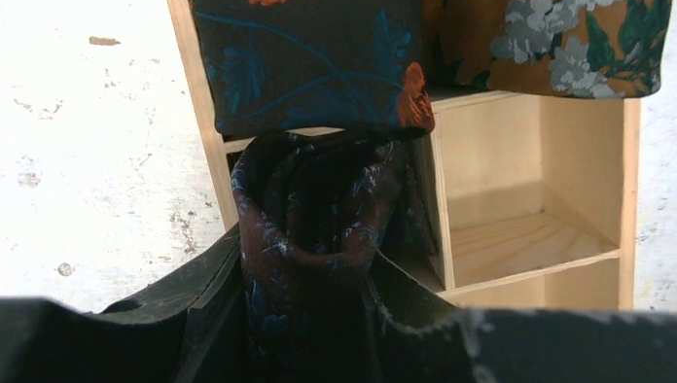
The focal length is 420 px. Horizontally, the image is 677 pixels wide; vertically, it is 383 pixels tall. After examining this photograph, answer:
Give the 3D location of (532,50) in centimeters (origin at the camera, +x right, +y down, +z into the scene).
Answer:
(5.1, -3.7, 11.2)

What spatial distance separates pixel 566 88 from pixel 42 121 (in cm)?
20.0

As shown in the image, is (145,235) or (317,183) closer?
(317,183)

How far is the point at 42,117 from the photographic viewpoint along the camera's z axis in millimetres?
175

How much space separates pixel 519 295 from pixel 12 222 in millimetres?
258

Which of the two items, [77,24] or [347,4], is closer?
[347,4]

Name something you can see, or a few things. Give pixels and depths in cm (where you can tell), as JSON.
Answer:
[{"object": "rolled tie", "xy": [314, 225]}, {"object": "wooden tray", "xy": [529, 243], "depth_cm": 19.3}]

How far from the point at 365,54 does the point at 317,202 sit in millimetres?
38

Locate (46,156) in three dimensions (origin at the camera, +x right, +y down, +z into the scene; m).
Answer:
(-0.131, -0.016, 0.180)

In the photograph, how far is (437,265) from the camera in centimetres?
17.3

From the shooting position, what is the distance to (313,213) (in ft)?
0.344

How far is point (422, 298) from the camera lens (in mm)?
81

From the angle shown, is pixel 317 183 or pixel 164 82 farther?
pixel 164 82

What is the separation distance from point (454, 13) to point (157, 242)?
16.4cm

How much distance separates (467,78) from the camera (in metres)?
0.130

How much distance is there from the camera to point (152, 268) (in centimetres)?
20.4

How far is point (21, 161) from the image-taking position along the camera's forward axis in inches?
7.06

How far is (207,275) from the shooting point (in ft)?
0.299
